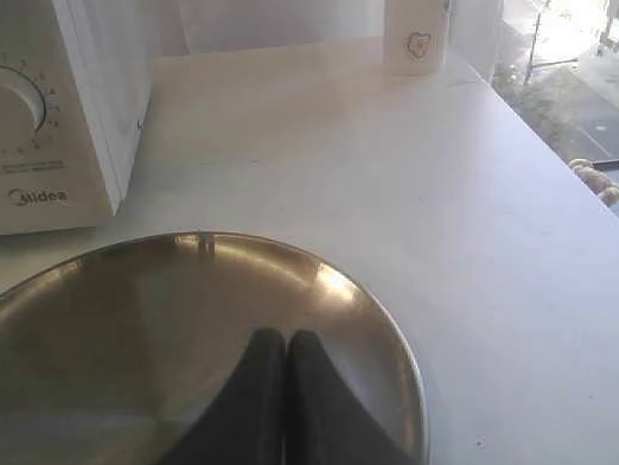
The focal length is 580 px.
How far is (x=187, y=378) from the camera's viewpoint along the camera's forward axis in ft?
0.98

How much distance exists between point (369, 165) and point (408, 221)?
0.260 feet

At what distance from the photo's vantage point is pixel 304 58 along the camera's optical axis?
65.3 centimetres

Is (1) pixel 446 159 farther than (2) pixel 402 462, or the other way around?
(1) pixel 446 159

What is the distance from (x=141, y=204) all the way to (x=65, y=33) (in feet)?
0.50

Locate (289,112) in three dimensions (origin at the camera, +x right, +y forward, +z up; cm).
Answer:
(-1.8, 54.7, 11.3)

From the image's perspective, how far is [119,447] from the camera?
0.886ft

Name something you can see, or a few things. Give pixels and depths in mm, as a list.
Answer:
- tray [38, 363]: 306 mm
- bottle [420, 13]: 576 mm

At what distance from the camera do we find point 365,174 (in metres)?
0.45

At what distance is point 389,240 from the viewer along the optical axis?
1.267ft

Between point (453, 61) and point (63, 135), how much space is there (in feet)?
1.38

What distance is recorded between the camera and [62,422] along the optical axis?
279 millimetres

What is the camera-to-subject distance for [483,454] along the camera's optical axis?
0.26 m

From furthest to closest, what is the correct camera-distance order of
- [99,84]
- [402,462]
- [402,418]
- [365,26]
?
1. [365,26]
2. [99,84]
3. [402,418]
4. [402,462]

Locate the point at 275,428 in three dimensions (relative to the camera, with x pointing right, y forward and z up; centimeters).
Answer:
(-0.5, 8.4, -2.8)

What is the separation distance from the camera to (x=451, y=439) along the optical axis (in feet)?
0.89

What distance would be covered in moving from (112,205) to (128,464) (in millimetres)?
180

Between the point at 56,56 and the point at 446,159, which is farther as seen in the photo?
the point at 446,159
